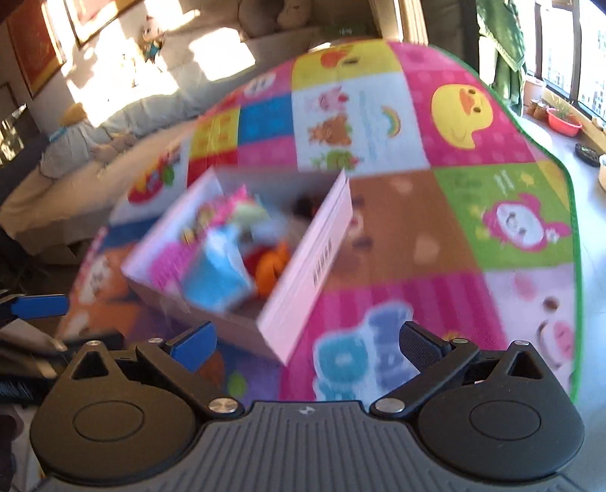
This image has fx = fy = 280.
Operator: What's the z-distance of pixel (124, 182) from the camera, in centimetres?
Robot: 84.9 centimetres
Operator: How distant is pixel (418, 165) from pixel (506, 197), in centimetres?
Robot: 14.2 centimetres
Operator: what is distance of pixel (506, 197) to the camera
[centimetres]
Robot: 31.4 centimetres
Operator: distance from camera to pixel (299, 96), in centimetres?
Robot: 43.2 centimetres
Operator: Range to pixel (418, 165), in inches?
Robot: 15.3 inches
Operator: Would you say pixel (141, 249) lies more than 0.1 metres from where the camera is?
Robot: Yes
